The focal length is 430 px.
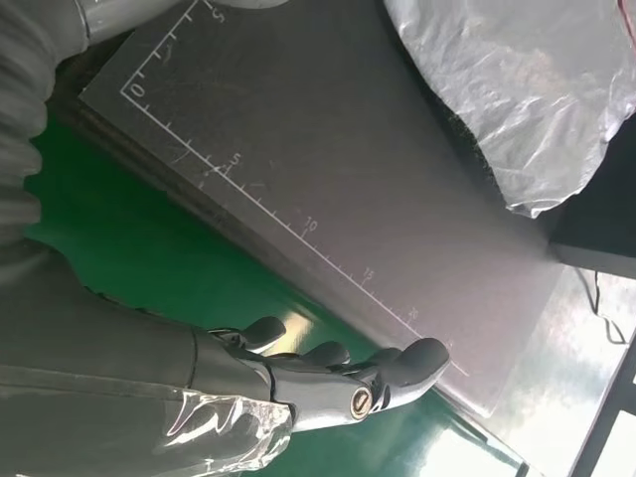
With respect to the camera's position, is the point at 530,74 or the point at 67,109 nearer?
the point at 67,109

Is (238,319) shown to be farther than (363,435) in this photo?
No

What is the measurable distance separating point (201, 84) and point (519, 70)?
156 millimetres

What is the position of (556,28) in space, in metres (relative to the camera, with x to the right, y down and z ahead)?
(0.122, -0.107, 0.213)

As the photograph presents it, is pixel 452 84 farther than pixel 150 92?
Yes

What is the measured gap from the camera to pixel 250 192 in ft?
0.609

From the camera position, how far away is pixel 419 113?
232 mm

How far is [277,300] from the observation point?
21.5 cm

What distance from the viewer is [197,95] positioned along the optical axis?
0.167 m

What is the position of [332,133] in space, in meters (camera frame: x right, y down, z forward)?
(0.007, -0.049, 0.203)

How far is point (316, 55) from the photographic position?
0.628ft

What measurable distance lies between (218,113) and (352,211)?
81 millimetres

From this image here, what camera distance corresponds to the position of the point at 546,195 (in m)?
0.245

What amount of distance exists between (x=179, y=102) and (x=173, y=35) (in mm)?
24

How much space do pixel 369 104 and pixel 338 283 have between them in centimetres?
9.1

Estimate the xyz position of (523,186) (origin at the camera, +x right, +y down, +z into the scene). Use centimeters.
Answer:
(12.0, -3.0, 24.5)

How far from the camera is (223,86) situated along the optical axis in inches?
6.75

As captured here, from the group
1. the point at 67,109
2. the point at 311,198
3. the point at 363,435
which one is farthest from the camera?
the point at 363,435

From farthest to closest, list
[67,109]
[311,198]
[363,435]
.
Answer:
1. [363,435]
2. [311,198]
3. [67,109]

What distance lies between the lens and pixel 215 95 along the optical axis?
0.170m

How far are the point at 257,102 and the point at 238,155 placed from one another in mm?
23

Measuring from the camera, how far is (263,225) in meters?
0.192
